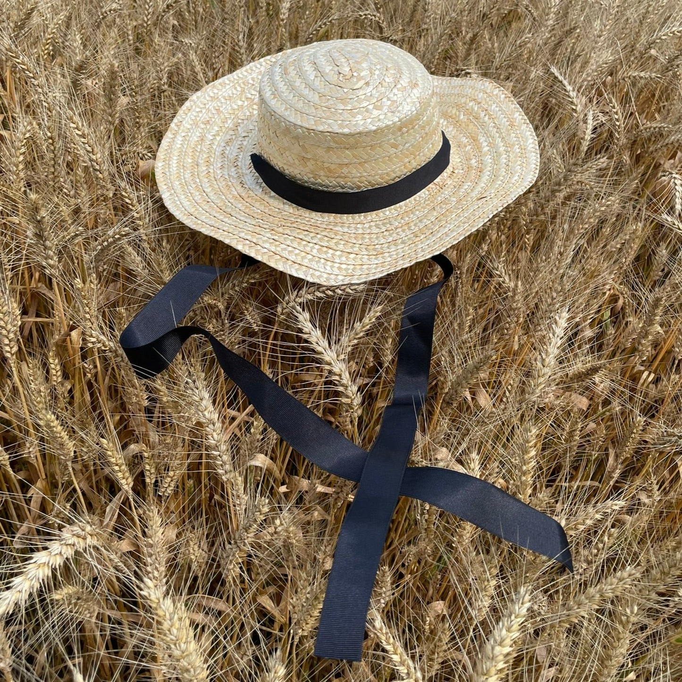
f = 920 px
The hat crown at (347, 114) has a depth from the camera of 851 millimeters.
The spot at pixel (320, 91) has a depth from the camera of 859 millimeters.
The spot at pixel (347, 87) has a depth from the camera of 857 millimeters.
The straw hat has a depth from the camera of 861 millimeters.
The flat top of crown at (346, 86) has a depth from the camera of 857 millimeters.
